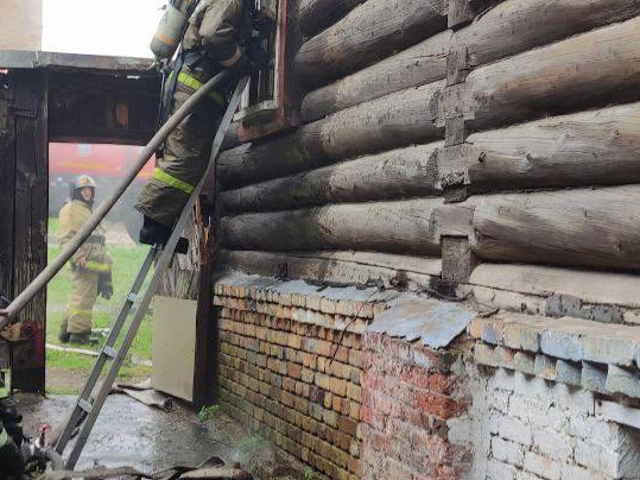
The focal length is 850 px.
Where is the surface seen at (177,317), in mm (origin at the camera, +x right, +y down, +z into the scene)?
(-1360, 739, 8018)

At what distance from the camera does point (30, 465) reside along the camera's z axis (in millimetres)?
6113

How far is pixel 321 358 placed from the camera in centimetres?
512

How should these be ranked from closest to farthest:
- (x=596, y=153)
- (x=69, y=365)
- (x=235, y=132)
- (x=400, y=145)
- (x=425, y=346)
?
(x=596, y=153), (x=425, y=346), (x=400, y=145), (x=235, y=132), (x=69, y=365)

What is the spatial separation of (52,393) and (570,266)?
268 inches

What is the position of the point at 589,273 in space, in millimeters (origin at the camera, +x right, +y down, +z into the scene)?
(973, 123, 3137)

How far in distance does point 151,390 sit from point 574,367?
6.37 meters

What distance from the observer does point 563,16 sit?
3.26m

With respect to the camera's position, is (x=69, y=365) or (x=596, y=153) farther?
(x=69, y=365)

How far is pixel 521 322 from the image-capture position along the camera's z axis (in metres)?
3.22

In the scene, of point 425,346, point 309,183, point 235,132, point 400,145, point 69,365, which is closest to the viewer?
point 425,346

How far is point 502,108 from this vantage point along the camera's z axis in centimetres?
362

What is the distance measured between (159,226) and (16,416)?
1.77 meters

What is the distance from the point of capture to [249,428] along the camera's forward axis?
21.2 feet

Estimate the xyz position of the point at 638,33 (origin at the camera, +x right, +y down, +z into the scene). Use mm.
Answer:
(1050, -682, 2867)

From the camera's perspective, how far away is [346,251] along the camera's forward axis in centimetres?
523

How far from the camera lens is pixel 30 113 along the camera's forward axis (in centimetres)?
855

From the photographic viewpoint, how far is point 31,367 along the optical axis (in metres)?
8.41

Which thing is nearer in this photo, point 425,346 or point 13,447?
point 425,346

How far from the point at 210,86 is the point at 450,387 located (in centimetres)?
352

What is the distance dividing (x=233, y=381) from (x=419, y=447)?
3491mm

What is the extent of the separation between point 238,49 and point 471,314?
3332 millimetres

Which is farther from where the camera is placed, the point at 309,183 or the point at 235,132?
the point at 235,132
